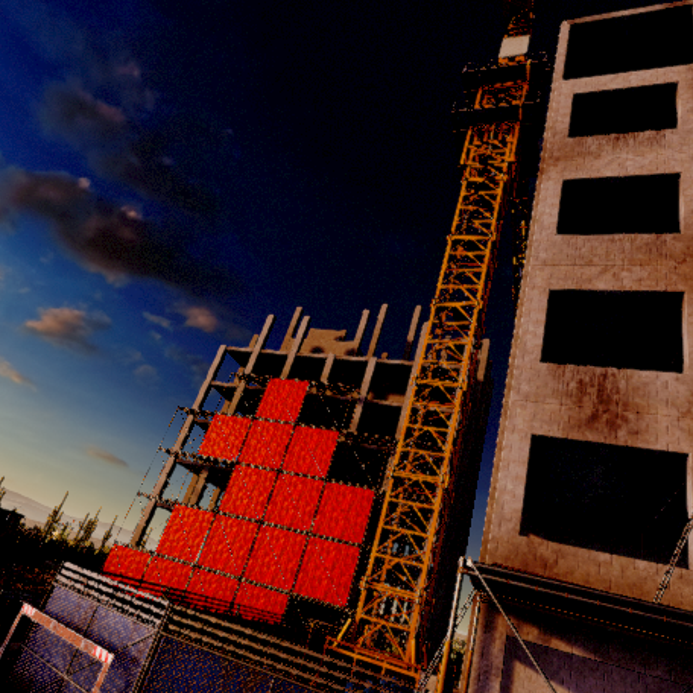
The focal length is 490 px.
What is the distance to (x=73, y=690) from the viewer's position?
741 cm

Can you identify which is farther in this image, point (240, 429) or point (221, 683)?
point (240, 429)

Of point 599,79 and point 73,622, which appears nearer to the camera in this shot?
point 73,622

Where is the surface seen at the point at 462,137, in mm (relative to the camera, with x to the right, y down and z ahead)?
(8234, -14474, 35305)

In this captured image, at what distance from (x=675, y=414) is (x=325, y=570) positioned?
2697 centimetres

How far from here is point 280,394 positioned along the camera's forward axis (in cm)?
4089

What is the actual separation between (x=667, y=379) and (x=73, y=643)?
12.1 meters

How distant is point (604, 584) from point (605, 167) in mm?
11132

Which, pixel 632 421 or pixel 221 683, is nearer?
pixel 221 683

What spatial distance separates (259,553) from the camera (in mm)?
33497

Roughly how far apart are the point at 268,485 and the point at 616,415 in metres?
30.3

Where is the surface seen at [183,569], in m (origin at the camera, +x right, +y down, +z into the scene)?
(-11.90, 16.41, 34.61)

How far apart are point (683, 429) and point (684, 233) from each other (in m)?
5.31

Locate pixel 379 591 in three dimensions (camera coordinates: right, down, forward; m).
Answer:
(1.52, 11.36, 21.46)

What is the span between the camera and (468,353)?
81.1 feet

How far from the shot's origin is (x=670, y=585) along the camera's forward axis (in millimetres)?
7988

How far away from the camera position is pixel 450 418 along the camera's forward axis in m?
38.6

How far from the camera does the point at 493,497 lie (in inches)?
389

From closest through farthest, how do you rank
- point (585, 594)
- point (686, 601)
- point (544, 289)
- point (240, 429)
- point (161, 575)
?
1. point (585, 594)
2. point (686, 601)
3. point (544, 289)
4. point (161, 575)
5. point (240, 429)

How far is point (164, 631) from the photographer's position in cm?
698

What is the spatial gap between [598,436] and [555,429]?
0.83 meters

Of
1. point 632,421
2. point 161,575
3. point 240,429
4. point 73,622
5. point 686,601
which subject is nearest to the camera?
point 686,601

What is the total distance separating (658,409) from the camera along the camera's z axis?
9734mm
